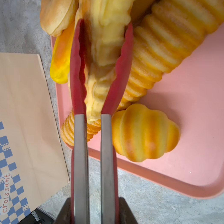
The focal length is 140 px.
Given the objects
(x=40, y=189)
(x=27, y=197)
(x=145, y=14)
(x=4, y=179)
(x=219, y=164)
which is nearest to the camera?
(x=145, y=14)

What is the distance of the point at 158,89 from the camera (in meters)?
0.192

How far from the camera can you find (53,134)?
29.6 cm

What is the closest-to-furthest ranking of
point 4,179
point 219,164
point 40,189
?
point 219,164
point 4,179
point 40,189

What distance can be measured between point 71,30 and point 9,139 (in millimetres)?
188

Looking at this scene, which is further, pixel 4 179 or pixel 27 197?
pixel 27 197

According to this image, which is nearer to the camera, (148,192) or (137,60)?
(137,60)

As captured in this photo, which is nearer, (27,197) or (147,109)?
(147,109)

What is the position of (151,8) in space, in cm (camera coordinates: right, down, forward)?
(3.8, -9.5, 15.5)

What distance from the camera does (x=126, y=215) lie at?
7.4 cm

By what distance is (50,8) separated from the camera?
0.177 m

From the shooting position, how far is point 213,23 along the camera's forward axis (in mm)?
136

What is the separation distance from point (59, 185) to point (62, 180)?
1.2cm

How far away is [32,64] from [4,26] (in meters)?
0.169

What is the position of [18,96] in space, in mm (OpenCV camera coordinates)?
(-162, -25, 234)

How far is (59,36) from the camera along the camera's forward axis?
0.654ft

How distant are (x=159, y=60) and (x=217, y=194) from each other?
0.158 m

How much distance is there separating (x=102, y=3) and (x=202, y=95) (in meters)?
0.135

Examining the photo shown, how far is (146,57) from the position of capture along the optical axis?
15.4 cm

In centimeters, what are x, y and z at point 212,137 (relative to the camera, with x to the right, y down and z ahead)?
(11.3, 2.8, 17.7)

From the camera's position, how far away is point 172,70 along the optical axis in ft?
0.591

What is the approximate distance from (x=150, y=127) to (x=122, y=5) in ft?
0.356

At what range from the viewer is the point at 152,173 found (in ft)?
0.725
